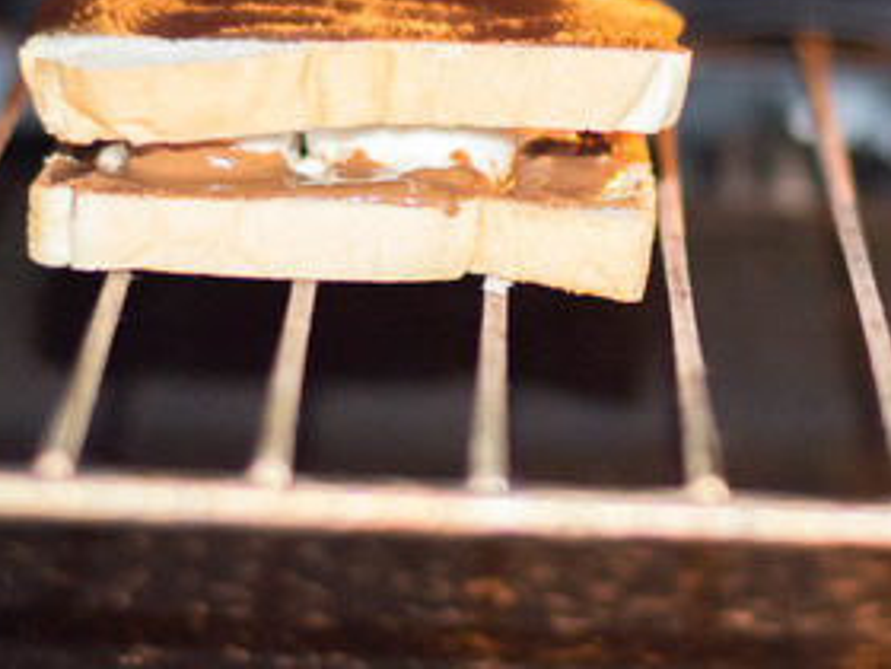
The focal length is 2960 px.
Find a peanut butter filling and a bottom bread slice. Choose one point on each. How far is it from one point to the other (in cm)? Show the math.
Peanut butter filling: pixel (367, 179), depth ≈ 50.7 cm
Bottom bread slice: pixel (342, 234), depth ≈ 49.5 cm
Gap across the image ≈ 1.0 cm
Depth gap = 50.7 − 49.5 = 1.2 cm
Straight-line distance = √(gap across the image² + depth gap²) = √(1.0² + 1.2²) = 1.6 cm
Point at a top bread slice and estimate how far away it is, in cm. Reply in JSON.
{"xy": [338, 52], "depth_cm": 48.8}
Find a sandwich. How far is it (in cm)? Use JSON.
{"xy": [345, 122], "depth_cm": 49.4}
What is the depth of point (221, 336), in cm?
60.2
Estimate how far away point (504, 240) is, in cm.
50.2
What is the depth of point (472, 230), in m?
0.501
